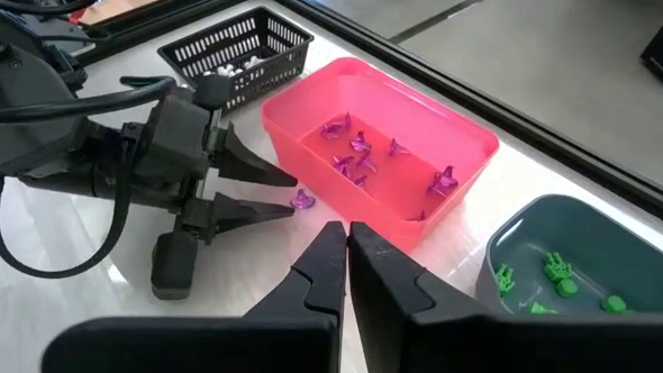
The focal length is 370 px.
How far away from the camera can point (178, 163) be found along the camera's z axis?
0.767 feet

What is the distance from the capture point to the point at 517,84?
70.50 inches

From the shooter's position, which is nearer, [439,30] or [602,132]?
[602,132]

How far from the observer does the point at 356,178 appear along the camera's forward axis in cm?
36.1

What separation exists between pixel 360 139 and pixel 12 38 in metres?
0.288

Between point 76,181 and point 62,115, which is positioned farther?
point 76,181

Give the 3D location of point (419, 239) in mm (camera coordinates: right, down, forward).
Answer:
(68, 41, 288)

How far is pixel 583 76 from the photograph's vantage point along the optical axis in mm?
1830

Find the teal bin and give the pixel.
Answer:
[590, 307]

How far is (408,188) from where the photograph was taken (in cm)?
35.5

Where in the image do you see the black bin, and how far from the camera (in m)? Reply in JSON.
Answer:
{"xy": [236, 48], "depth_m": 0.476}

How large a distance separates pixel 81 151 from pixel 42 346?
0.155m

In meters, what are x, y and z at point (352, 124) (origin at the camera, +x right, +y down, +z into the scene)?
(0.023, -0.069, 0.407)

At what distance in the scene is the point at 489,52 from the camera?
6.436ft

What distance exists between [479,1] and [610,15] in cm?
74.1

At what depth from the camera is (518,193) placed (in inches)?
13.95

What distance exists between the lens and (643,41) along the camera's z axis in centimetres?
201.6

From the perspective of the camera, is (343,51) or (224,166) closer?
(224,166)

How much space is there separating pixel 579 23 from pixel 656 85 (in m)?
0.603
